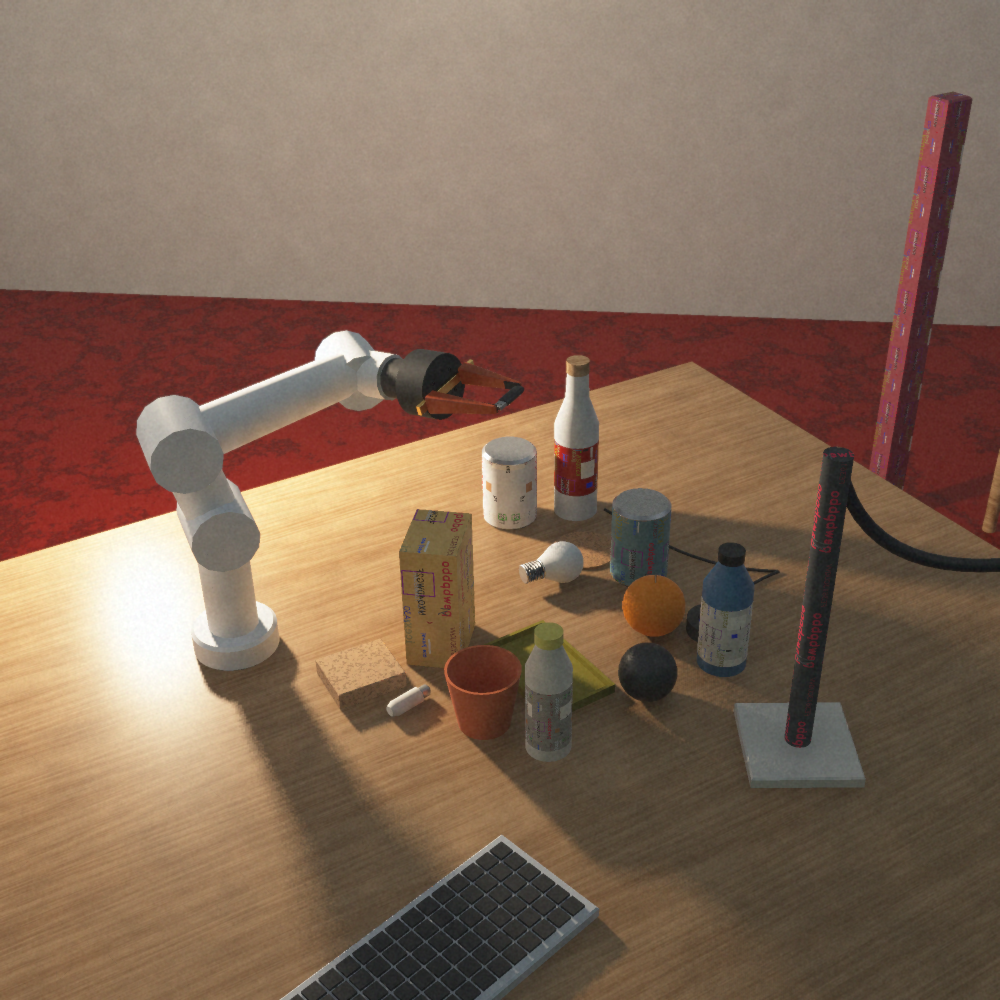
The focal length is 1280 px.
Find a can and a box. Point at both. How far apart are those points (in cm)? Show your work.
Can: at (509, 483), depth ≈ 171.4 cm
Box: at (360, 673), depth ≈ 147.2 cm
Offset across the image ≈ 28.0 cm
Depth offset = 171.4 - 147.2 = 24.2 cm
Straight-line distance = √(offset across the image² + depth offset²) = √(28.0² + 24.2²) = 37.0 cm
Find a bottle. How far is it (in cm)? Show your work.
Pixel: (548, 696)
Edges: (525, 691), (571, 691)
Span in pixels = 571 - 525 = 46 px
Actual span ≈ 4.8 cm
Distance from the camera = focal length · actual span / span in pixels = 1280 · 4.8 / 46 = 133.6 cm
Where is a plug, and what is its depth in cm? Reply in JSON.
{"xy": [509, 397], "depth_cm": 152.8}
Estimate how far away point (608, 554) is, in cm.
169.8
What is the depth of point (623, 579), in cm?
163.6
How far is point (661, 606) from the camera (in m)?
1.51
